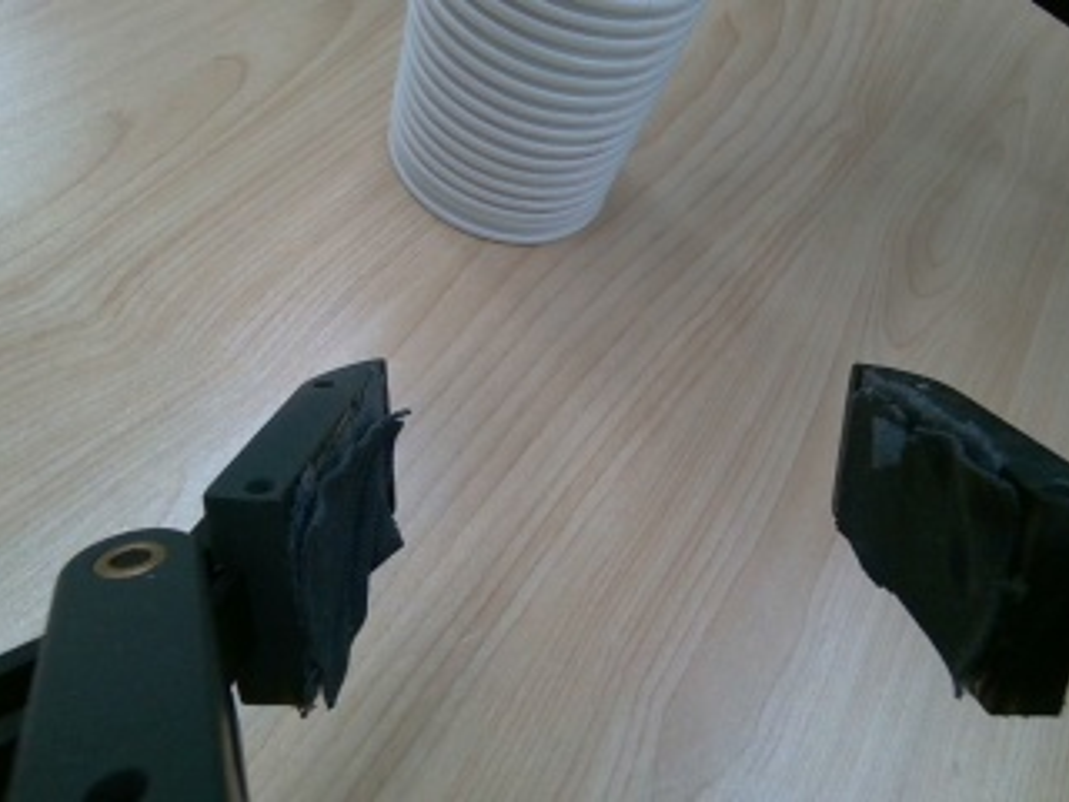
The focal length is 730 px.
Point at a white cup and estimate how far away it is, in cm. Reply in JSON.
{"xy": [532, 75], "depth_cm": 17.0}
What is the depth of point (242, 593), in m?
0.070
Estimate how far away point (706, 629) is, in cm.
18.3
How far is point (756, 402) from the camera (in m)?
0.221
